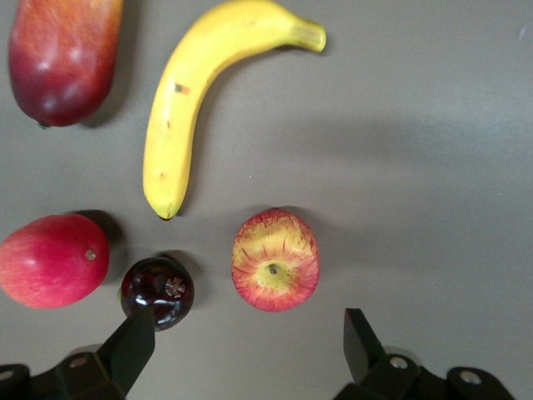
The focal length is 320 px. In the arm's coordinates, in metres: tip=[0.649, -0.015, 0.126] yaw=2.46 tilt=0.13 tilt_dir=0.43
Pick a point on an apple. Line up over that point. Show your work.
Apple: pixel (276, 260)
Going straight down, the gripper lands at: (260, 271)
Error right in the picture: about 0.012 m
Error up in the picture: about 0.009 m
Picture right, in the arm's axes = (cos(yaw), sin(yaw)) = (cos(2.46), sin(2.46)) = (-0.777, 0.630)
Picture up, in the arm's axes = (-sin(yaw), cos(yaw)) = (-0.630, -0.777)
Move = error right * picture right + error up * picture up = 0.012 * (-0.777, 0.630) + 0.009 * (-0.630, -0.777) = (-0.015, 0.001) m
Target = tip + move = (0.649, -0.015) + (-0.015, 0.001) = (0.634, -0.014) m
Length of the move = sqrt((-0.015)^2 + 0.001^2) = 0.015 m
Lined up to begin with (within 0.02 m)? 0.015 < 0.02, so yes
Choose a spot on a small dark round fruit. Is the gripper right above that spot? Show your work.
Small dark round fruit: pixel (157, 290)
Going straight down, the gripper lands at: (260, 271)
Error right in the picture: about -0.082 m
Error up in the picture: about -0.023 m
Picture right, in the arm's axes = (cos(yaw), sin(yaw)) = (cos(2.46), sin(2.46)) = (-0.777, 0.630)
Picture up, in the arm's axes = (-sin(yaw), cos(yaw)) = (-0.630, -0.777)
Move = error right * picture right + error up * picture up = -0.082 * (-0.777, 0.630) + (-0.023) * (-0.630, -0.777) = (0.078, -0.034) m
Target = tip + move = (0.649, -0.015) + (0.078, -0.034) = (0.727, -0.049) m
Length of the move = sqrt(0.078^2 + (-0.034)^2) = 0.085 m
Lined up (within 0.02 m)? 0.085 >= 0.02, so no
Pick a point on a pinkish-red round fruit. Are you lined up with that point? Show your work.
Pinkish-red round fruit: pixel (52, 260)
Going straight down, the gripper lands at: (260, 271)
Error right in the picture: about -0.153 m
Error up in the picture: about 0.007 m
Picture right, in the arm's axes = (cos(yaw), sin(yaw)) = (cos(2.46), sin(2.46)) = (-0.777, 0.630)
Picture up, in the arm's axes = (-sin(yaw), cos(yaw)) = (-0.630, -0.777)
Move = error right * picture right + error up * picture up = -0.153 * (-0.777, 0.630) + 0.007 * (-0.630, -0.777) = (0.114, -0.102) m
Target = tip + move = (0.649, -0.015) + (0.114, -0.102) = (0.763, -0.117) m
Length of the move = sqrt(0.114^2 + (-0.102)^2) = 0.153 m
Lined up (within 0.02 m)? 0.153 >= 0.02, so no
